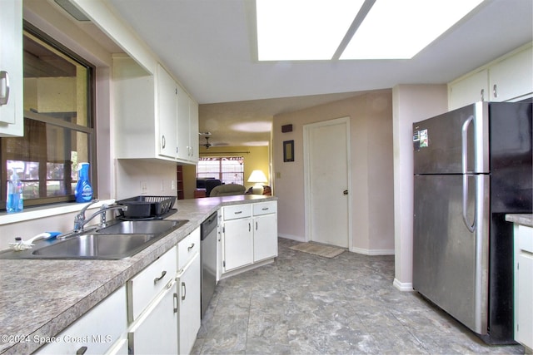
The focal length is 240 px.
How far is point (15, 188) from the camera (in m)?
1.056
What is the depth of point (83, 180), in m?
1.459
